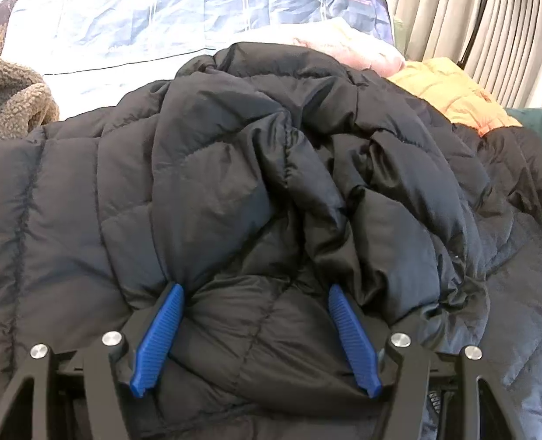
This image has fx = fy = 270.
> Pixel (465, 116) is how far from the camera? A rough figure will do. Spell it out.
Twenty-eight centimetres.
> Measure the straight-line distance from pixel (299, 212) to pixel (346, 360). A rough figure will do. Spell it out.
Six centimetres.
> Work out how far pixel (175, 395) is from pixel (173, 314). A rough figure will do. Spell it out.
Three centimetres.
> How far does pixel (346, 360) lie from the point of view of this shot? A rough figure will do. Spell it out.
Nine centimetres.
